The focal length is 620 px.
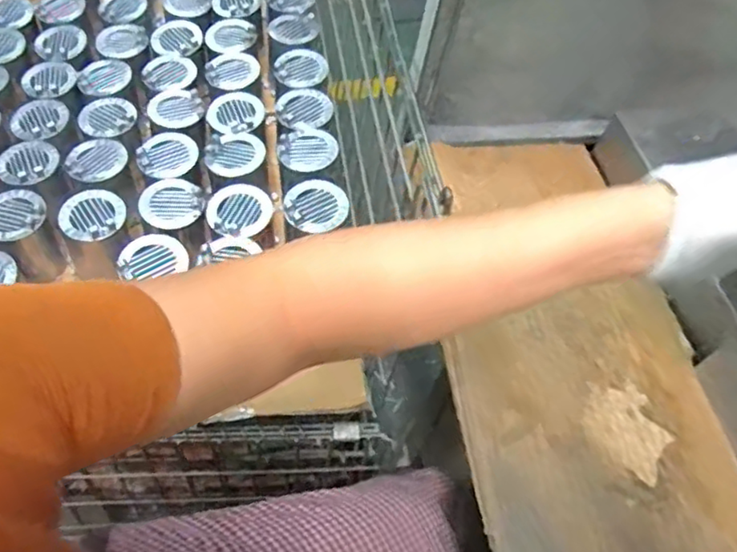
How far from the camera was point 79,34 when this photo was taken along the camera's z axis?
1008 mm

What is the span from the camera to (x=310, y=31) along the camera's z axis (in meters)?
1.04

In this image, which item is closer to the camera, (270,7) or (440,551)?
(440,551)

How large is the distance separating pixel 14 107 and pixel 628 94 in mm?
870

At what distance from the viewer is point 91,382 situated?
251mm

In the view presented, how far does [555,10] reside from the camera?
61.3 centimetres

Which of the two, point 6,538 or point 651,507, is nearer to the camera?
point 6,538

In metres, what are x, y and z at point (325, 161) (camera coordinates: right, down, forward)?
(-0.062, -0.162, 0.873)

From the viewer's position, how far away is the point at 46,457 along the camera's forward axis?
232mm

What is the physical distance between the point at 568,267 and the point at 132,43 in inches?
35.33

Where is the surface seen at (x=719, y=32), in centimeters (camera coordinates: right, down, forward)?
(34.4, -24.4, 67.2)

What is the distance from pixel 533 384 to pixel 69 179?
2.140 ft

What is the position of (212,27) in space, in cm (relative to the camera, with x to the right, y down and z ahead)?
(-26.7, -42.7, 103.0)

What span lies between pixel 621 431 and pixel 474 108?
1.157ft

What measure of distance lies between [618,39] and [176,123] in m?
0.59

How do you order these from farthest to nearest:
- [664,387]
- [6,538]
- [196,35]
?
[196,35] > [664,387] > [6,538]

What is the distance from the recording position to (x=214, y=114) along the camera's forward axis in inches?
36.55

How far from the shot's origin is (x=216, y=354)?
32.6 centimetres

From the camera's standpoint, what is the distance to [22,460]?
221mm

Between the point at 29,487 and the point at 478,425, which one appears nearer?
the point at 29,487

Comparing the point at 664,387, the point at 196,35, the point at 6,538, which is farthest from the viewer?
the point at 196,35

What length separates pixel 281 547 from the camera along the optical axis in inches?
21.98

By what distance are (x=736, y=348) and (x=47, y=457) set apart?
490 mm
